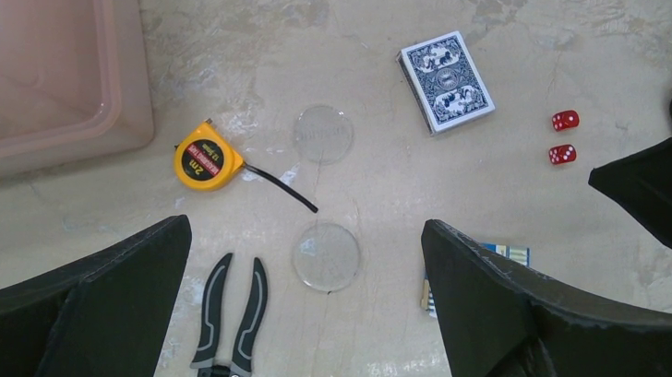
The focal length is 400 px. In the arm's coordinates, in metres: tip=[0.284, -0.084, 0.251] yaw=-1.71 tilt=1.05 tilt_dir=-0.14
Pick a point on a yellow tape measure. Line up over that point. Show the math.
Yellow tape measure: pixel (207, 161)
Where the gripper would land: (315, 235)
Gap right in the picture ≈ -0.103 m
Gap up in the picture ≈ 0.067 m
Picture right, in the arm's axes = (cos(yaw), sin(yaw)) = (cos(-1.71), sin(-1.71)) = (-0.139, -0.990)
Picture up, in the arm's axes = (-sin(yaw), cos(yaw)) = (0.990, -0.139)
Move = gap right * picture right + gap up * picture up = -0.103 * (-0.139, -0.990) + 0.067 * (0.990, -0.139) = (0.081, 0.093) m
Goal = tip + move = (0.284, -0.084) + (0.081, 0.093) = (0.365, 0.009) m
Distance to move = sqrt(0.081^2 + 0.093^2) = 0.123 m
Already lined up (within 0.02 m)? 0.123 >= 0.02, so no
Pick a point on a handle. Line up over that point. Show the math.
Handle: pixel (258, 288)
Where the gripper would land: (315, 235)
Gap right in the picture ≈ -0.052 m
Gap up in the picture ≈ -0.049 m
Picture right, in the arm's axes = (cos(yaw), sin(yaw)) = (cos(-1.71), sin(-1.71)) = (-0.139, -0.990)
Picture up, in the arm's axes = (-sin(yaw), cos(yaw)) = (0.990, -0.139)
Move = gap right * picture right + gap up * picture up = -0.052 * (-0.139, -0.990) + (-0.049) * (0.990, -0.139) = (-0.041, 0.058) m
Goal = tip + move = (0.284, -0.084) + (-0.041, 0.058) = (0.243, -0.026) m
Distance to move = sqrt((-0.041)^2 + 0.058^2) = 0.071 m
Already lined up (within 0.02 m)? 0.071 >= 0.02, so no
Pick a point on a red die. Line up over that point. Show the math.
Red die: pixel (563, 152)
Where the gripper would land: (315, 235)
Gap right in the picture ≈ 0.241 m
Gap up in the picture ≈ 0.081 m
Picture right, in the arm's axes = (cos(yaw), sin(yaw)) = (cos(-1.71), sin(-1.71)) = (-0.139, -0.990)
Picture up, in the arm's axes = (-sin(yaw), cos(yaw)) = (0.990, -0.139)
Move = gap right * picture right + gap up * picture up = 0.241 * (-0.139, -0.990) + 0.081 * (0.990, -0.139) = (0.047, -0.250) m
Goal = tip + move = (0.284, -0.084) + (0.047, -0.250) = (0.331, -0.334) m
Distance to move = sqrt(0.047^2 + (-0.250)^2) = 0.254 m
Already lined up (within 0.02 m)? 0.254 >= 0.02, so no
